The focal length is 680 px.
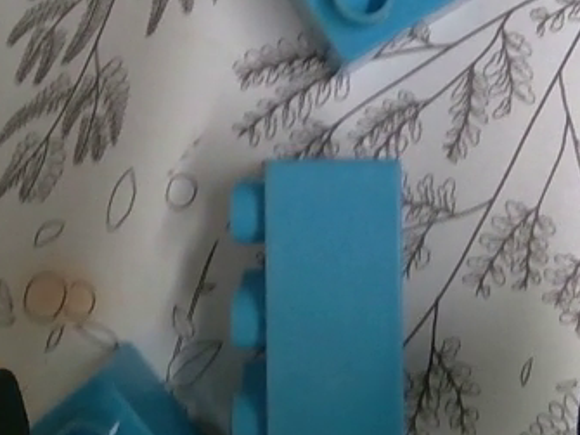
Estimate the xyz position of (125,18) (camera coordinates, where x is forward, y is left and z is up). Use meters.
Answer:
(0.123, 0.031, 0.037)

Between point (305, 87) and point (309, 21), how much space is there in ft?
0.05

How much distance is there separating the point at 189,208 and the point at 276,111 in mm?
24

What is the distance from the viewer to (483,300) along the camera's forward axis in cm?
12.7

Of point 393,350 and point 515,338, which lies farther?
point 515,338

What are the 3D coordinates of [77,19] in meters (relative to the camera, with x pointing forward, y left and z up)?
(0.123, 0.040, 0.037)

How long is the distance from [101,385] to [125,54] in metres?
0.06

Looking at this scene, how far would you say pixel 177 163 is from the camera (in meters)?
0.12

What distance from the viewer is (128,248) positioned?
0.13 meters

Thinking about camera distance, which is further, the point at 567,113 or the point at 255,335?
the point at 567,113

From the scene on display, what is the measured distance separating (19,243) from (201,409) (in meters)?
0.05

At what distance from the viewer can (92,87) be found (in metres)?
0.12

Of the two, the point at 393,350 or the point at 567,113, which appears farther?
the point at 567,113

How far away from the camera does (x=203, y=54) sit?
123 mm

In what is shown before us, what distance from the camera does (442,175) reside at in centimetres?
12.5

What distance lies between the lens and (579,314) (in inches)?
4.98

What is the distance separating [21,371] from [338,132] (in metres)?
0.07

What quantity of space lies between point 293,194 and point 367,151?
0.03m

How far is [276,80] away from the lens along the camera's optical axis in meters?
0.12

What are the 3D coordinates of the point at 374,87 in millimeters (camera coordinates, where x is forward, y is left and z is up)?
(123, -16, 24)

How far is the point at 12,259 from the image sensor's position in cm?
12.7
